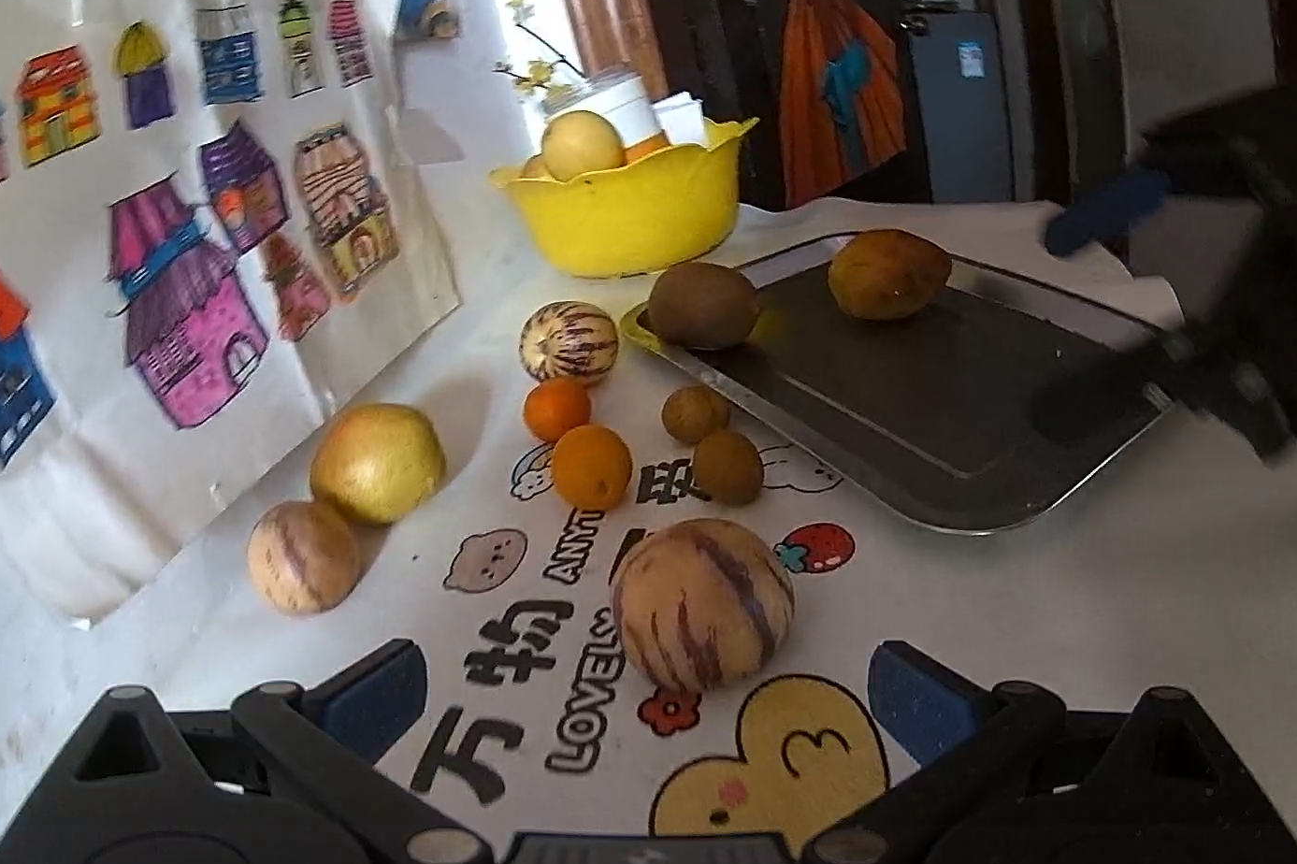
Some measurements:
(1) If an object sitting exactly at the photo's centre swapped places with the small striped fruit at pixel <303, 556>, which way would the small striped fruit at pixel <303, 556> move, right or left?
Solution: right
(2) Horizontally speaking, is the big striped fruit at pixel <703, 605> between the yellow apple and the right edge of the image?
Solution: yes
(3) If you reflected this image in a mirror held along its side edge, would the reflection show the yellow apple to the right or left of the big striped fruit at pixel <703, 605>?
Solution: right
(4) If the yellow apple and the big striped fruit at pixel <703, 605> swapped places, would the yellow apple look bigger to the camera afterward?
Solution: yes
